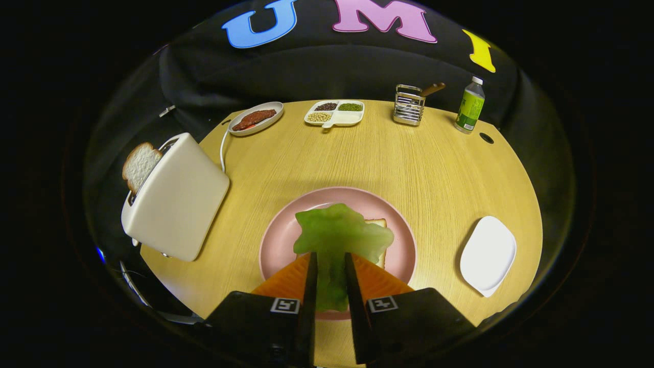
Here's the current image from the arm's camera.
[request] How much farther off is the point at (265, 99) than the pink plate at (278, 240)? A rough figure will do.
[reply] 0.36 meters
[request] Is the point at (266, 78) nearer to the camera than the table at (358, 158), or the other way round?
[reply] The table at (358, 158)
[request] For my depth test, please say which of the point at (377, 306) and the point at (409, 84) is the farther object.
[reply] The point at (409, 84)
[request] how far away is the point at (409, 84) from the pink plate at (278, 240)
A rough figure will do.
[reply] 0.65 meters
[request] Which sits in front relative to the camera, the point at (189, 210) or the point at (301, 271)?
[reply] The point at (301, 271)
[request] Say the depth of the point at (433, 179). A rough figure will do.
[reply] 0.27 meters
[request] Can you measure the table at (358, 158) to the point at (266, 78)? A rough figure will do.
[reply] 0.55 meters
